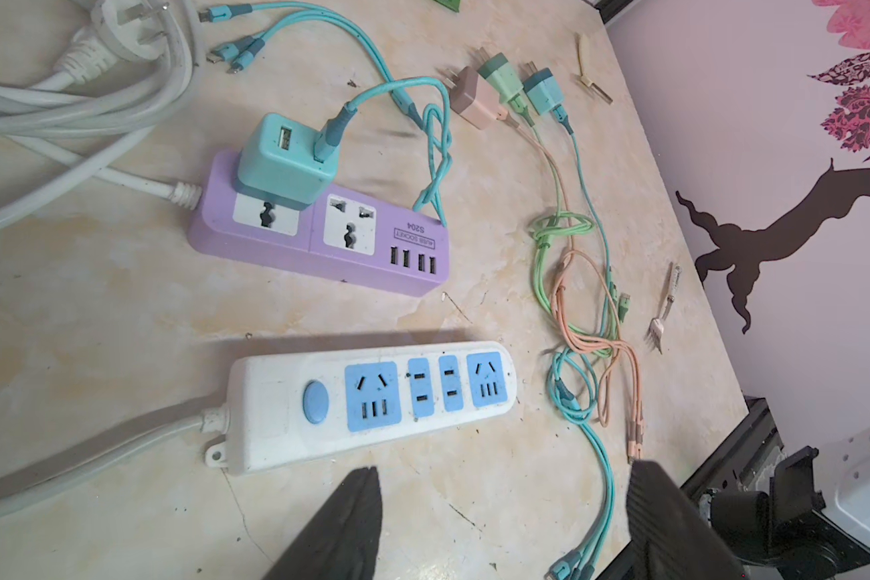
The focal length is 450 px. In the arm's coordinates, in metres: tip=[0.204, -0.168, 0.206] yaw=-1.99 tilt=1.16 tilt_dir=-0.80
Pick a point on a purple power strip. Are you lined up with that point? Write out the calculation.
Purple power strip: pixel (318, 229)
Going straight down, the gripper lands at: (235, 516)
Offset right in the picture ≈ -0.002 m
Offset up in the picture ≈ 0.140 m
Picture right, in the arm's axes = (cos(yaw), sin(yaw)) = (cos(-1.99), sin(-1.99)) = (-0.407, -0.913)
Picture up, in the arm's axes = (-sin(yaw), cos(yaw)) = (0.913, -0.407)
Move = offset right × picture right + offset up × picture up = -0.002 × (-0.407, -0.913) + 0.140 × (0.913, -0.407) = (0.129, -0.055) m
Goal = tip + move = (0.204, -0.168) + (0.129, -0.055) = (0.333, -0.223) m
Distance to move = √(0.129² + (-0.055)²) = 0.140 m
Lined up (within 0.02 m)? 0.140 ≥ 0.02, so no
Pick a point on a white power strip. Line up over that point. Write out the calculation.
White power strip: pixel (373, 403)
Going straight down, the gripper lands at: (235, 516)
Offset right in the picture ≈ 0.052 m
Offset up in the picture ≈ 0.054 m
Picture right, in the arm's axes = (cos(yaw), sin(yaw)) = (cos(-1.99), sin(-1.99)) = (-0.407, -0.913)
Picture up, in the arm's axes = (-sin(yaw), cos(yaw)) = (0.913, -0.407)
Move = offset right × picture right + offset up × picture up = 0.052 × (-0.407, -0.913) + 0.054 × (0.913, -0.407) = (0.028, -0.069) m
Goal = tip + move = (0.204, -0.168) + (0.028, -0.069) = (0.232, -0.237) m
Distance to move = √(0.028² + (-0.069)²) = 0.074 m
Lined up before moving (within 0.02 m)? 0.074 ≥ 0.02, so no
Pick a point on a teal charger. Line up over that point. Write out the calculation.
Teal charger: pixel (286, 160)
Going straight down, the gripper lands at: (235, 516)
Offset right in the picture ≈ -0.037 m (measured parallel to the ground, though from here the point appears right of the landing spot)
Offset up in the picture ≈ 0.142 m
Picture right, in the arm's axes = (cos(yaw), sin(yaw)) = (cos(-1.99), sin(-1.99)) = (-0.407, -0.913)
Picture up, in the arm's axes = (-sin(yaw), cos(yaw)) = (0.913, -0.407)
Move = offset right × picture right + offset up × picture up = -0.037 × (-0.407, -0.913) + 0.142 × (0.913, -0.407) = (0.145, -0.024) m
Goal = tip + move = (0.204, -0.168) + (0.145, -0.024) = (0.349, -0.192) m
Distance to move = √(0.145² + (-0.024)²) = 0.147 m
Lined up before moving (within 0.02 m)? 0.147 ≥ 0.02, so no
